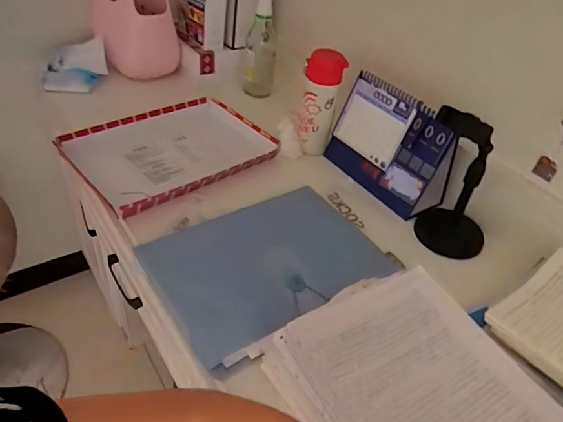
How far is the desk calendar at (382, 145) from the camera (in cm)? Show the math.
Edges: (337, 119), (448, 180)
Actual size ≈ 22.7 cm
Apparent size = √((448 − 337)² + (180 − 119)²) = 127 px
Focal length ≈ 450 px
Distance from the camera = focal length × actual size ÷ apparent size = 450 × 22.7 ÷ 127 = 80.4 cm
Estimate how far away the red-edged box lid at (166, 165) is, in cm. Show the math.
Edges: (83, 180), (263, 130)
Actual size ≈ 35.1 cm
Apparent size = √((263 − 83)² + (180 − 130)²) = 187 px
Distance from the camera = focal length × actual size ÷ apparent size = 450 × 35.1 ÷ 187 = 84.5 cm
